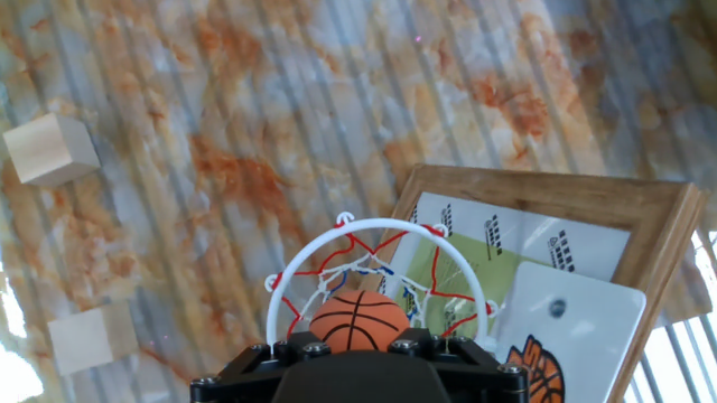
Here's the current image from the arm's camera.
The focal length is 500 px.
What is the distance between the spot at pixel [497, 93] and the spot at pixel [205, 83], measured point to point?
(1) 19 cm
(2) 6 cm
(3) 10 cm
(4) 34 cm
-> 4
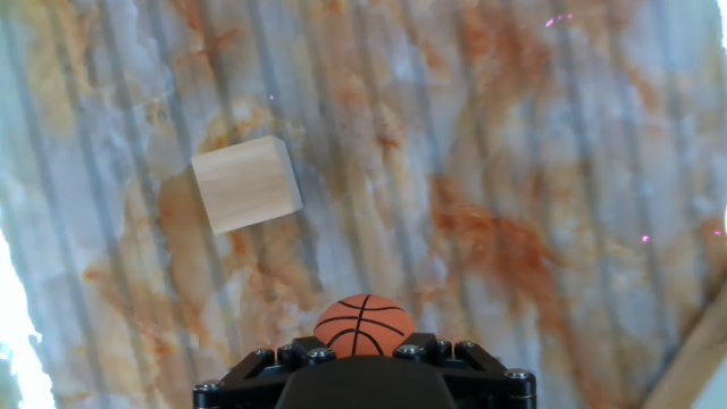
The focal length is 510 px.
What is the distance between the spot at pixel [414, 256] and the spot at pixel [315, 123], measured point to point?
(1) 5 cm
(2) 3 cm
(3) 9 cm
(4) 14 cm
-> 4
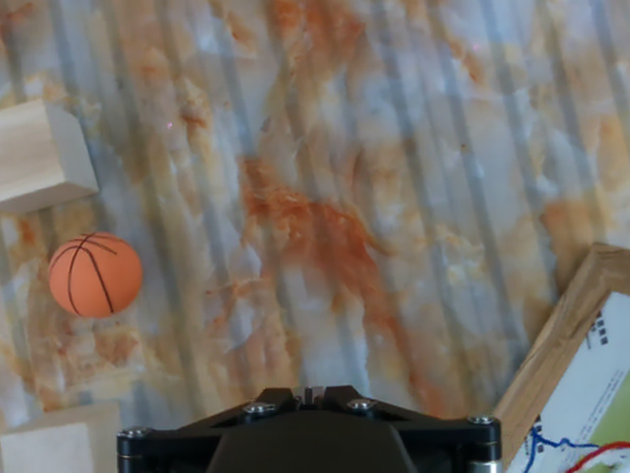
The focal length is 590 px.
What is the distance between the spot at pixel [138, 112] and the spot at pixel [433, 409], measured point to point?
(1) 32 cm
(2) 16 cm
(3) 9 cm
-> 1
